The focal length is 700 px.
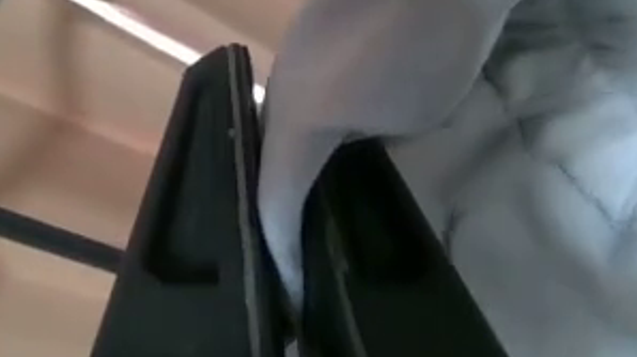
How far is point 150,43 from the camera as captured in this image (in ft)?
2.082

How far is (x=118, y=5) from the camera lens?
0.595 m

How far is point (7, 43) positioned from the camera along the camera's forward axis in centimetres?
57.1

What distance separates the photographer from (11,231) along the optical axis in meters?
0.458

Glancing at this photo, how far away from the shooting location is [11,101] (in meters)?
0.622

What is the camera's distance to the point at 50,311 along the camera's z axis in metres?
0.722

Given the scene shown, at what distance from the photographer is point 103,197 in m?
0.702
